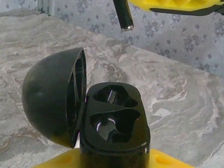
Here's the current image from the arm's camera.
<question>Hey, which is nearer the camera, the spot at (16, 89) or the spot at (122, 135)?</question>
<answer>The spot at (122, 135).</answer>
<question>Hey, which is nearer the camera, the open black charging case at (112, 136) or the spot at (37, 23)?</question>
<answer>The open black charging case at (112, 136).</answer>
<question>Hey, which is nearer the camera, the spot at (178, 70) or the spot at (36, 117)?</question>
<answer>The spot at (36, 117).</answer>
